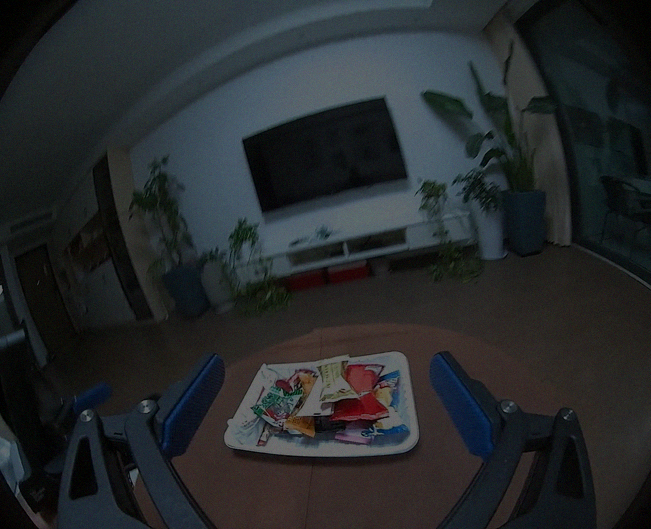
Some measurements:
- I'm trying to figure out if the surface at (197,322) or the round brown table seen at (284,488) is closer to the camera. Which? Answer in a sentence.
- The round brown table seen at (284,488) is nearer.
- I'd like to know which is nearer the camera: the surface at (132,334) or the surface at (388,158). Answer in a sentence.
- The surface at (388,158) is in front.
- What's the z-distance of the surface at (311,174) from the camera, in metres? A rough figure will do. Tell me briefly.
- Somewhere near 2.0m.
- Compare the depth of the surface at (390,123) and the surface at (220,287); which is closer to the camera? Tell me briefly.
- Closer: the surface at (390,123)
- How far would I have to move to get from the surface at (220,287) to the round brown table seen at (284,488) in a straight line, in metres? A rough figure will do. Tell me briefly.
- About 2.2m, straight-line.
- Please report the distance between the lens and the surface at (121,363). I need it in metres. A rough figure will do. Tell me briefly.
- Looks like 1.7m.
